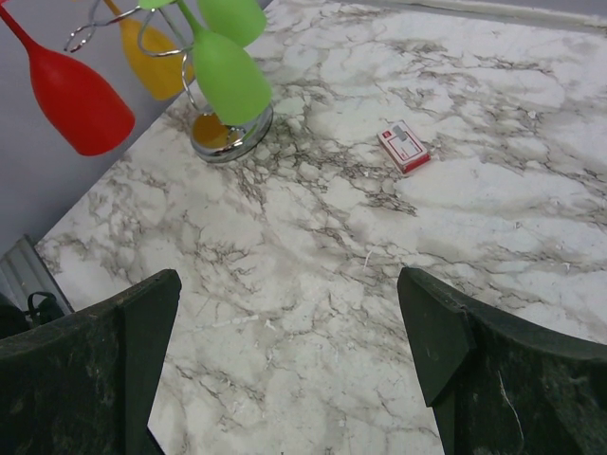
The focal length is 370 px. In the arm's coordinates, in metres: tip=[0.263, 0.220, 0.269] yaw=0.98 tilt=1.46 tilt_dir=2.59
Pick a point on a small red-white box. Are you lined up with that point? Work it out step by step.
Small red-white box: pixel (405, 149)
Where the gripper would land if lowered straight down: (390, 384)
Offset right in the picture ≈ 0.059 m
Offset up in the picture ≈ 0.264 m
Picture right, in the arm's axes = (cos(yaw), sin(yaw)) = (cos(0.98), sin(0.98)) = (0.557, 0.830)
Picture up, in the arm's axes = (-sin(yaw), cos(yaw)) = (-0.830, 0.557)
Move = offset right · picture right + offset up · picture up = 0.059 · (0.557, 0.830) + 0.264 · (-0.830, 0.557) = (-0.186, 0.196) m
Target = tip + move = (0.263, 0.220) + (-0.186, 0.196) = (0.077, 0.416) m
Distance to move = √((-0.186)² + 0.196²) = 0.270 m
Lined up (within 0.02 m)? 0.270 ≥ 0.02, so no
